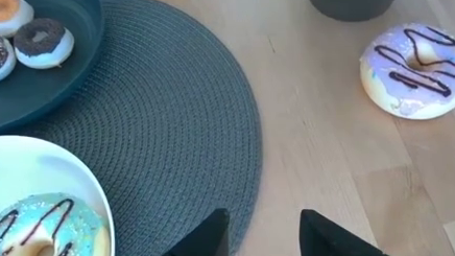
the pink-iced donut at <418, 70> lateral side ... right
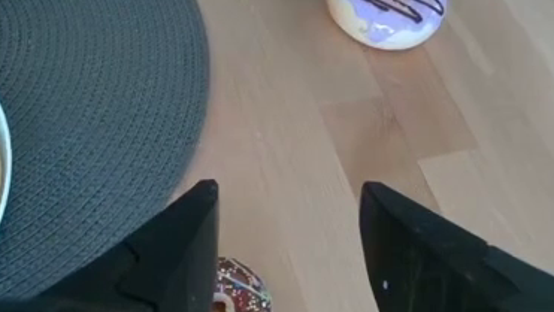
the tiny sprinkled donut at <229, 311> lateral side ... left
